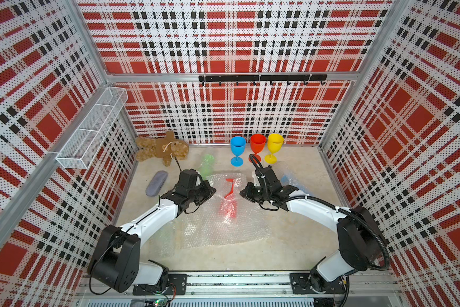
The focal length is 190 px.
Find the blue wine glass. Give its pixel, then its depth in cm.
(236, 161), 114.6 cm
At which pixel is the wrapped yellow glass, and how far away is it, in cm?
(274, 146), 105.3 cm
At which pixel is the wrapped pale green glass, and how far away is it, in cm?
(165, 238), 78.7 cm
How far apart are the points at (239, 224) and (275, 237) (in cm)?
17.4
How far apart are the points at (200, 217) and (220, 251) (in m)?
0.167
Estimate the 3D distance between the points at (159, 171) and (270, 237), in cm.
68.3
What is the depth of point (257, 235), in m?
0.843
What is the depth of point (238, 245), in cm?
84.2
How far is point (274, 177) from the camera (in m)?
0.692
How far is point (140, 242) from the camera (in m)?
0.441
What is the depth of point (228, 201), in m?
0.836
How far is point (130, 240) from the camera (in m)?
0.431
